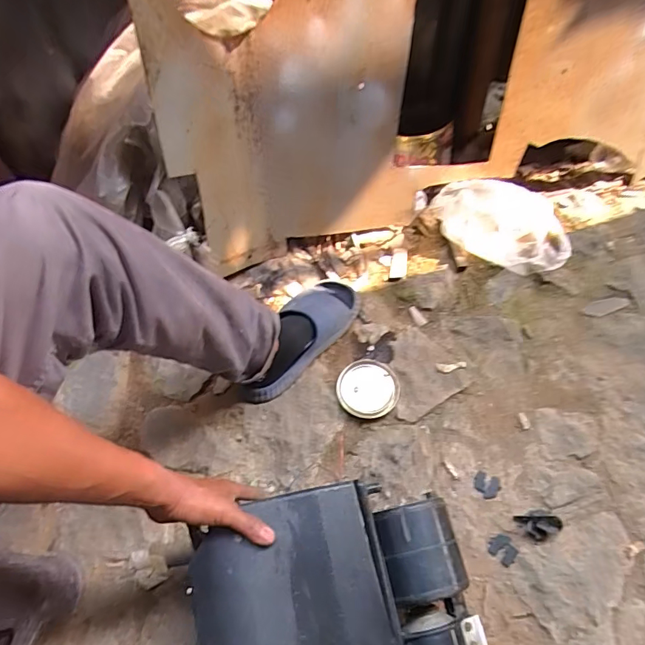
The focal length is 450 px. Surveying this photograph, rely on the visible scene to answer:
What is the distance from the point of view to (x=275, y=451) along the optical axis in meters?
0.731

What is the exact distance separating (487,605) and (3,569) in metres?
0.630

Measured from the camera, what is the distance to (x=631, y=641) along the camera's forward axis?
0.596 meters

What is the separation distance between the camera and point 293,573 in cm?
49.2

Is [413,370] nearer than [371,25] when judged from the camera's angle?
No

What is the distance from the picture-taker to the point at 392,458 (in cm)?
72.2

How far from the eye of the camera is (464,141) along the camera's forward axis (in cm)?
108.6

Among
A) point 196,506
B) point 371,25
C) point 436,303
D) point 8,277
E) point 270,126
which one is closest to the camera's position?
point 8,277

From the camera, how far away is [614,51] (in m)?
0.825

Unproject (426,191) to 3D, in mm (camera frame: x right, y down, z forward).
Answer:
(228, -288, 980)

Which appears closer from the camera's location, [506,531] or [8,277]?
[8,277]

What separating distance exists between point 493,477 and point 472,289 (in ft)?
1.168

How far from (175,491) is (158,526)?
0.827 feet

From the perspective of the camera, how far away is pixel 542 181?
106.5 centimetres

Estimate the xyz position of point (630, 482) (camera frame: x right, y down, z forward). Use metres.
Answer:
(0.478, 0.249, 0.696)

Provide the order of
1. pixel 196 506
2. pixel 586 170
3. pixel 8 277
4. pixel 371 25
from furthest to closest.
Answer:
pixel 586 170, pixel 371 25, pixel 196 506, pixel 8 277

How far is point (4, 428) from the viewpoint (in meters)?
0.347

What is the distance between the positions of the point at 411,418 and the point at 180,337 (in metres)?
0.416

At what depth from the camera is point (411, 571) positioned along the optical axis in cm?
51.8

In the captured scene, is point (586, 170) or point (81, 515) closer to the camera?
point (81, 515)

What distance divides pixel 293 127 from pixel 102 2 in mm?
325

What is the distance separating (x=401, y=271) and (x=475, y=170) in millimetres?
272

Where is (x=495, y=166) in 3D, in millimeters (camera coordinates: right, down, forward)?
(368, -332, 954)
